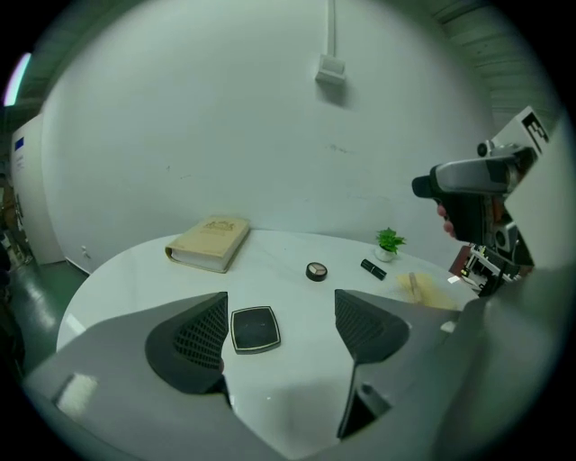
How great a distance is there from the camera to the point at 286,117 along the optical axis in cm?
35.1

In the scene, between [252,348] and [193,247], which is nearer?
[252,348]

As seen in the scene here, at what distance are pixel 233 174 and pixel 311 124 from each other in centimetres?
30.0

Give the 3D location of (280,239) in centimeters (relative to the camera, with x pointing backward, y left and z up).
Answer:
(-45.0, 1.4, -3.8)

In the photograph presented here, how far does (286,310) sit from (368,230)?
1.649 feet

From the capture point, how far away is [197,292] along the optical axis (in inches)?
8.78

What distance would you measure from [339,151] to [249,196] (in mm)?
344

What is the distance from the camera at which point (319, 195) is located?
464 millimetres

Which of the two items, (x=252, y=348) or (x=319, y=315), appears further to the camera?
(x=319, y=315)

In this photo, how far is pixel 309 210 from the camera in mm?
484

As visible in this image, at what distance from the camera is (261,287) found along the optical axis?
26.1 cm

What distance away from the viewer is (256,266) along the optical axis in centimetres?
31.9

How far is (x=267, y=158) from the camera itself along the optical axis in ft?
1.32

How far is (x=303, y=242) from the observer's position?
45.0 cm

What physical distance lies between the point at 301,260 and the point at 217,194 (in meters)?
0.35

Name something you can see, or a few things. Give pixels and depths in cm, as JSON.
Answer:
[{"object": "dark square compact", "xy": [255, 329], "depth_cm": 16.5}, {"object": "black lipstick", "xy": [372, 269], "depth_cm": 32.2}, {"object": "round eyeshadow pot", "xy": [316, 271], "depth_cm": 29.7}]

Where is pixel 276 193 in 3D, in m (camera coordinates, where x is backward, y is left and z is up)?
(-0.451, 0.027, 0.121)
